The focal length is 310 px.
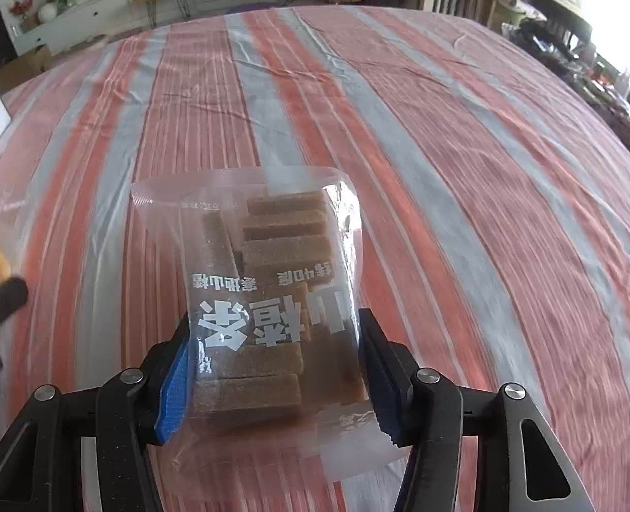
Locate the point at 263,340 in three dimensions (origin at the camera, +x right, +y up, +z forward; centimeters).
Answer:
(-1.7, -2.8, 10.1)

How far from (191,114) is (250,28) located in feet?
0.720

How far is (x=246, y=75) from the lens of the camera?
0.244m

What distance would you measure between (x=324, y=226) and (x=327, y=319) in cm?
3.4

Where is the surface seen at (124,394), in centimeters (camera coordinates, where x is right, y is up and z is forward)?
(-4.7, -3.6, 6.3)

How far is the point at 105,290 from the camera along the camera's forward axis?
132mm

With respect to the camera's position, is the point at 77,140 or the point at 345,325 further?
the point at 77,140

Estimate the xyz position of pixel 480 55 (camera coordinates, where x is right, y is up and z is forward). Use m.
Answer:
(0.244, 0.269, 0.324)

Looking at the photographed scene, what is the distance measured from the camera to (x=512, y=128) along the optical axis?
0.746 ft

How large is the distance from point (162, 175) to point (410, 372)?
172 mm

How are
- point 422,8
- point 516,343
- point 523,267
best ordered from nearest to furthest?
point 516,343 → point 523,267 → point 422,8

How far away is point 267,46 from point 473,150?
0.239 meters

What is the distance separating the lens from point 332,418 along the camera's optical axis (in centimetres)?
11.3

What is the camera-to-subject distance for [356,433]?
0.110 meters

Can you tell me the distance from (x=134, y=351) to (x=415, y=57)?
0.371 m

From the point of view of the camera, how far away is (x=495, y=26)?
1.205 metres

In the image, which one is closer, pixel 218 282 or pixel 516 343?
pixel 218 282

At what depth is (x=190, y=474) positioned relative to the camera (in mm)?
95

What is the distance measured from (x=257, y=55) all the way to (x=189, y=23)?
0.207 m

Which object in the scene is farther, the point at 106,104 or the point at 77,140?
the point at 106,104

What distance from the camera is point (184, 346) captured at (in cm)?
8.9

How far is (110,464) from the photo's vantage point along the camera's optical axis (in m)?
0.041

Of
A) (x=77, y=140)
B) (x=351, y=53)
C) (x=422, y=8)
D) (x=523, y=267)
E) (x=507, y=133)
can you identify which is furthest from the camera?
(x=422, y=8)
